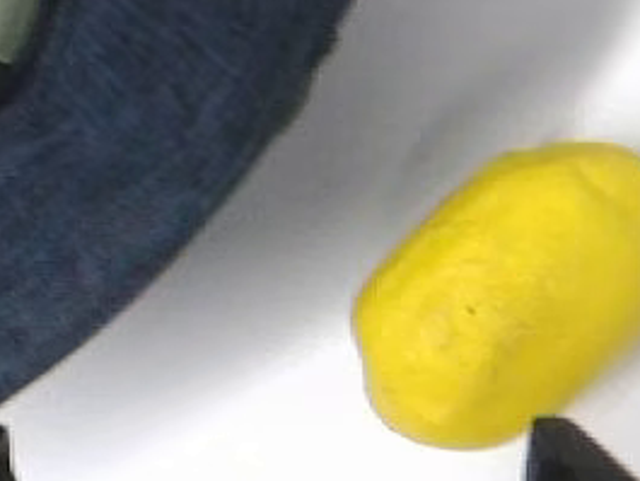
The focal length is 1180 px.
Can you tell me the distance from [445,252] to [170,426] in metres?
0.102

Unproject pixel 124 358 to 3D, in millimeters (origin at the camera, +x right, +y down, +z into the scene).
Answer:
(-50, 30, 298)

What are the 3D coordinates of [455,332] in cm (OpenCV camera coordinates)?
(2.4, 1.7, 21.6)

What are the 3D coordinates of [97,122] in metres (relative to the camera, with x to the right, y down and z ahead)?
(-0.028, -0.015, 0.148)

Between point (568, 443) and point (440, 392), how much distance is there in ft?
0.333

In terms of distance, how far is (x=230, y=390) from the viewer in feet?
0.938

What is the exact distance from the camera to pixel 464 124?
0.866ft

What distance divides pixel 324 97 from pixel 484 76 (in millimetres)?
38

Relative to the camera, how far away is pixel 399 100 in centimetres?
27.0

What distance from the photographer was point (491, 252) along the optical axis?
8.55 inches

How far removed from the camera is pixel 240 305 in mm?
286

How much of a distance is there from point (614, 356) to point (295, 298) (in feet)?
0.284

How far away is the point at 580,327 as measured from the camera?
210 millimetres

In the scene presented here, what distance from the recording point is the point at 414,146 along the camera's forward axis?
268 millimetres

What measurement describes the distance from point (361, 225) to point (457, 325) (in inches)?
2.47

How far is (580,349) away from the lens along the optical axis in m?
0.211

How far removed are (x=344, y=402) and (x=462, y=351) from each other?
65 mm

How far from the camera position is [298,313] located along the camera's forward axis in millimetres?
280
